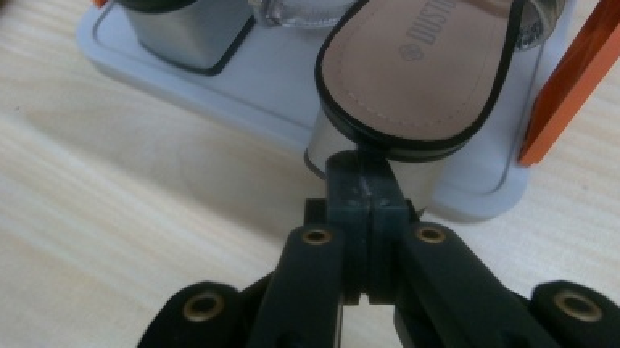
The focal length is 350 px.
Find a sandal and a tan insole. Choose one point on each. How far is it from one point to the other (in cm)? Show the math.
Sandal: pixel (422, 42), depth ≈ 10.1 cm
Tan insole: pixel (411, 62), depth ≈ 9.6 cm
Gap across the image ≈ 0.8 cm
Depth gap = 10.1 - 9.6 = 0.5 cm
Distance = √(gap across the image² + depth gap²) = √(0.8² + 0.5²) = 0.9 cm
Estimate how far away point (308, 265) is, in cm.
6.3
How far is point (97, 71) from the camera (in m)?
0.191
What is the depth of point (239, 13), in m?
0.172
